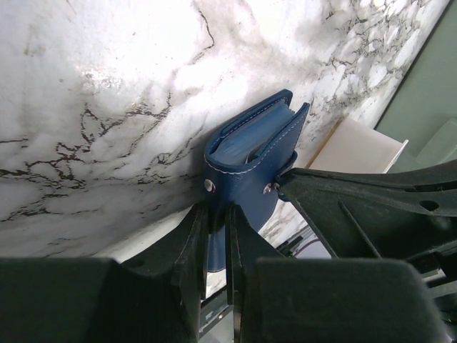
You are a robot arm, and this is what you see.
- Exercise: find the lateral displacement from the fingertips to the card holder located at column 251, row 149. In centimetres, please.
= right: 1.6
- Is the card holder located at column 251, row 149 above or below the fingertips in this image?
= above
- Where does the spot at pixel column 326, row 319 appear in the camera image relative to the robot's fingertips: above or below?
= below
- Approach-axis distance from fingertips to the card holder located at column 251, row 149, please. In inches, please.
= 0.4
